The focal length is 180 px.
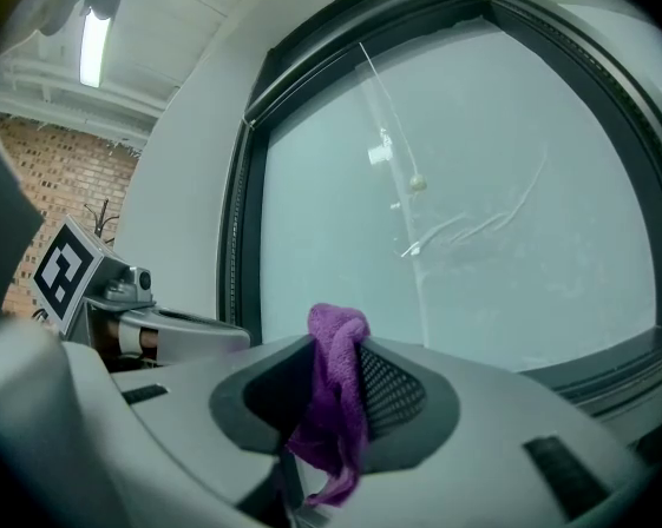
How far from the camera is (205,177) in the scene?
0.464 metres

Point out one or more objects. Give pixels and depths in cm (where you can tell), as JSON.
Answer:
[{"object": "bottom frame rail", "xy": [628, 361]}, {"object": "cloth", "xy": [336, 403], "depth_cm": 9.7}]

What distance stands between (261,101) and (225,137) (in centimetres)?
19.4

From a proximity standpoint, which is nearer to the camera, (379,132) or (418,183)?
(418,183)

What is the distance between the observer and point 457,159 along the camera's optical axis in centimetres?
20.7

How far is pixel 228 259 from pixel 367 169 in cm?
39.7

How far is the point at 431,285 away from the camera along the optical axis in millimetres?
228

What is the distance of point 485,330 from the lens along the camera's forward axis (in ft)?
0.588

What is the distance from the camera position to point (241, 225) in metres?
0.451

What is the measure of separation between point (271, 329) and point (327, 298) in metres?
0.200

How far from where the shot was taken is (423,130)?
23.7cm

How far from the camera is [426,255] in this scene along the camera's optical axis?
23.5 centimetres

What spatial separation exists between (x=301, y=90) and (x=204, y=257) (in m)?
0.576

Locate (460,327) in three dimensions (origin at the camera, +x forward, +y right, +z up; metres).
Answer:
(0.199, 0.170, -0.086)

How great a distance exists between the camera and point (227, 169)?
51.9cm

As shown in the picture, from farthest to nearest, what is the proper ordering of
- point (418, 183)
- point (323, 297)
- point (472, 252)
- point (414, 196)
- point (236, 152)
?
point (236, 152), point (323, 297), point (414, 196), point (472, 252), point (418, 183)

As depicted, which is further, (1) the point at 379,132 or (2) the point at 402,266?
(1) the point at 379,132

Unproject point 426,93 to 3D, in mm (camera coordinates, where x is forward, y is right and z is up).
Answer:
(227, 184, 323)
